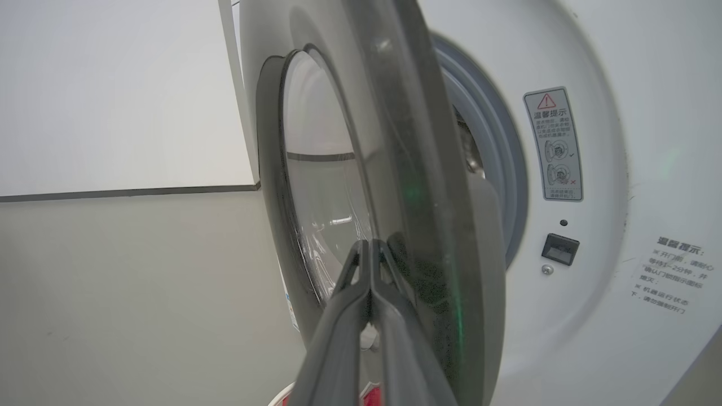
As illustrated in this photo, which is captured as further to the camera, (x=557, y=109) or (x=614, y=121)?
(x=557, y=109)

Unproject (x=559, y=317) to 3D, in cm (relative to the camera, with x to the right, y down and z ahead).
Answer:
(16.5, 9.2, 22.1)

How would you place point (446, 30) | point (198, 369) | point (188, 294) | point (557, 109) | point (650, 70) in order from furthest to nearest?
point (188, 294)
point (198, 369)
point (446, 30)
point (557, 109)
point (650, 70)

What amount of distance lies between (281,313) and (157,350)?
31.0cm

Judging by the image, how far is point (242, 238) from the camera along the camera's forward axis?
1.19 meters

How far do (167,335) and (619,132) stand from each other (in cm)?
95.5

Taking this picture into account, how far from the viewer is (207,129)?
51.95 inches

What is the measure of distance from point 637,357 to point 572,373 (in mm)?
55

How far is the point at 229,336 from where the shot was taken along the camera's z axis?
0.73 metres

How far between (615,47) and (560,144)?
0.06 m

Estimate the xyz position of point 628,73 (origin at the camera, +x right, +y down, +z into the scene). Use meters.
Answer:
(0.147, -0.071, 0.142)

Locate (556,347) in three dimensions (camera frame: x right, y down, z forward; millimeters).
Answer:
(167, 120, 228)

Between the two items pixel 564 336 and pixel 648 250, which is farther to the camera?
pixel 564 336

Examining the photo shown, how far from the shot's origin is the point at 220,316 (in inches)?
31.13

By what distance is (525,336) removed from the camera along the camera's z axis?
9.81 inches

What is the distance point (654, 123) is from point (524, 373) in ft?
0.76

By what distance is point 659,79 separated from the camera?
13.4 centimetres

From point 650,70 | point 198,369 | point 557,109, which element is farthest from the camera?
point 198,369

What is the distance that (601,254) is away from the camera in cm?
18.7

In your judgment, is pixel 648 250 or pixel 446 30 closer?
pixel 648 250

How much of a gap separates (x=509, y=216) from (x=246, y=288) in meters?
0.87

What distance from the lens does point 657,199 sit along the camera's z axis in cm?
15.0

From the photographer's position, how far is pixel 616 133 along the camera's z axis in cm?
15.9
